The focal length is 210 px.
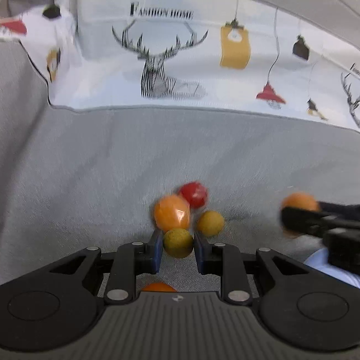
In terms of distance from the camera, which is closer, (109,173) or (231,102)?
(109,173)

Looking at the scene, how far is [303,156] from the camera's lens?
311 millimetres

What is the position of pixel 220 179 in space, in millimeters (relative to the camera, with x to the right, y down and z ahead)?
(51, -1, 258)

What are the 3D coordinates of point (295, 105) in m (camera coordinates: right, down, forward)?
(0.273, -0.178, 0.410)

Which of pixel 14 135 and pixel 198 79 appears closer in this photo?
pixel 14 135

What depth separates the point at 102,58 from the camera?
350mm

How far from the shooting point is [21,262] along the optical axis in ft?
0.505

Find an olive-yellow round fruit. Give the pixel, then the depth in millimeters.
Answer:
[178,242], 140 millimeters

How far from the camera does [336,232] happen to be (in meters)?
0.092

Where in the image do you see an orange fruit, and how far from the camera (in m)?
(170,212), 0.193 m

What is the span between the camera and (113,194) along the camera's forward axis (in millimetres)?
222

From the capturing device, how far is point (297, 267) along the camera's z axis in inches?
2.82

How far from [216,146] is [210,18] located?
0.955 feet

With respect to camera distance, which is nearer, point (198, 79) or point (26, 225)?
point (26, 225)

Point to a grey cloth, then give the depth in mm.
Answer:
[75,166], 236 mm

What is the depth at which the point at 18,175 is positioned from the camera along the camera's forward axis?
20.1 centimetres

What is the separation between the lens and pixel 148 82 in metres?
0.355

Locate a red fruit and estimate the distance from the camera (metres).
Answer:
(194,194), 0.216 metres

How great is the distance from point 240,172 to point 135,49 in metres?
0.317

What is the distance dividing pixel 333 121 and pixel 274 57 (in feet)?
0.744

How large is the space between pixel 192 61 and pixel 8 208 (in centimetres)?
39.3
